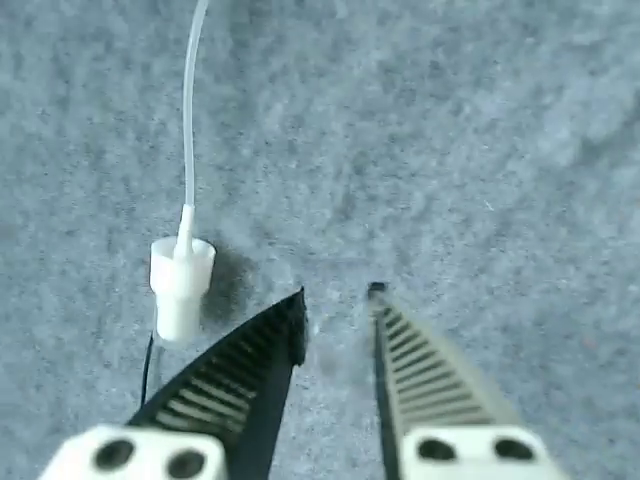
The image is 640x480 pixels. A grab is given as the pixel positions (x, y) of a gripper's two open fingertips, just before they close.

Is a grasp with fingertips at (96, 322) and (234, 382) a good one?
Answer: No

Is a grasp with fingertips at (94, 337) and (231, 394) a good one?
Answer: No

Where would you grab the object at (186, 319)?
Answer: [[141, 275], [237, 279]]

